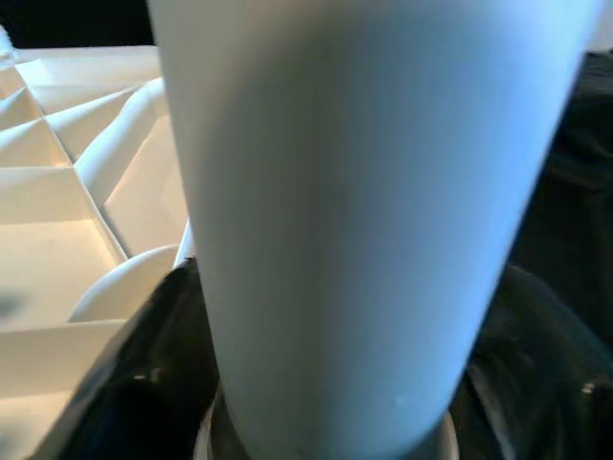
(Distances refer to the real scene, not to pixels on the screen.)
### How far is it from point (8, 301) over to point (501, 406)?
Roughly 0.185 m in a straight line.

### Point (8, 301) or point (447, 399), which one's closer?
Point (447, 399).

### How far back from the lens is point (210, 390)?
Depth: 0.064 m.

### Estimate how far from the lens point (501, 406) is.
The camera is 0.060 m from point (501, 406).

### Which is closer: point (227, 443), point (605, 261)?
Going with point (227, 443).

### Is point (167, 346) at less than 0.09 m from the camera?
Yes.

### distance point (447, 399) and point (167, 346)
I get 0.046 m.

